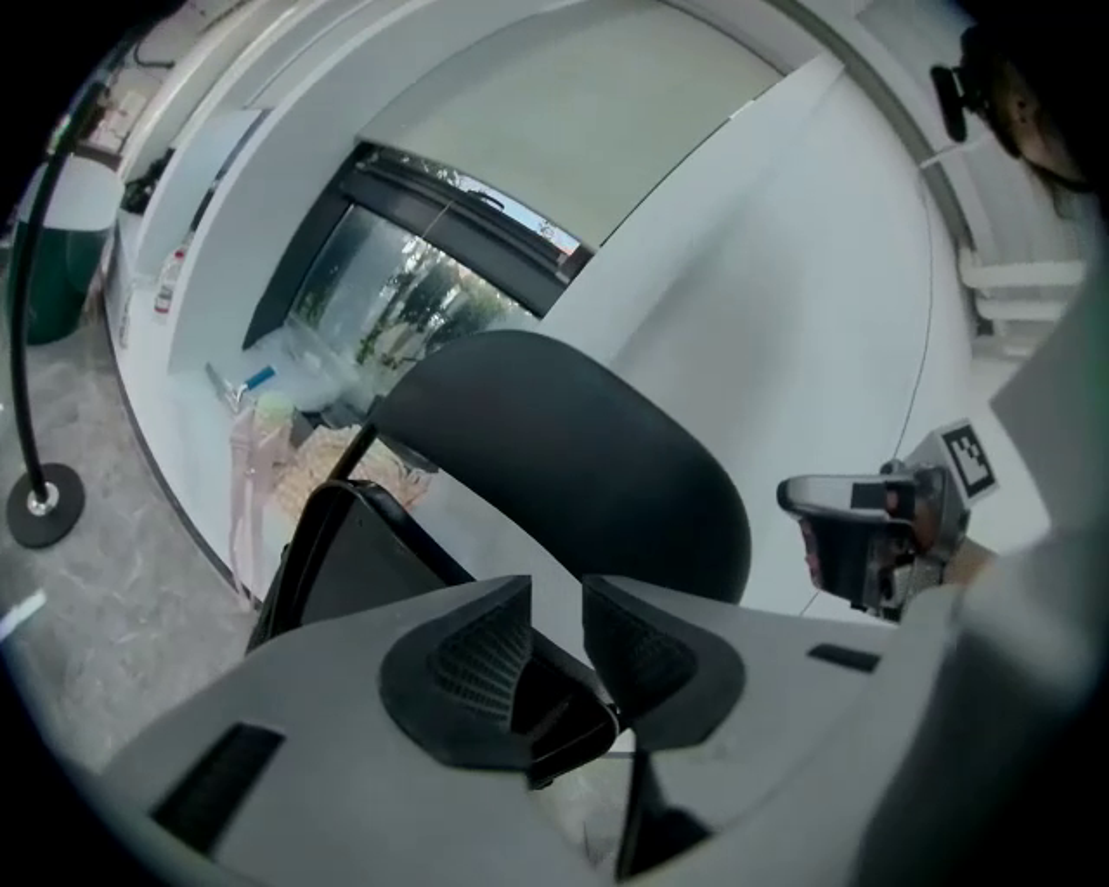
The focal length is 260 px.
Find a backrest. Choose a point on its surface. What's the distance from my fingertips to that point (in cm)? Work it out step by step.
Where the fingertips would meet: pixel (577, 567), depth ≈ 11.0 cm
Backrest: pixel (525, 420), depth ≈ 25.3 cm
Ahead = object depth − fingertip depth = 25.3 − 11.0 = 14.3 cm
Right of the fingertips ≈ -4.0 cm
Down from the fingertips ≈ -8.0 cm
Straight-line distance = √(ahead² + right² + down²) = √(14.3² + (-4.0)² + (-8.0)²) = 16.9 cm
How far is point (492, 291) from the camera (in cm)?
57.6
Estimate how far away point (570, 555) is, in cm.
24.5
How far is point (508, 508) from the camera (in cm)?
25.7
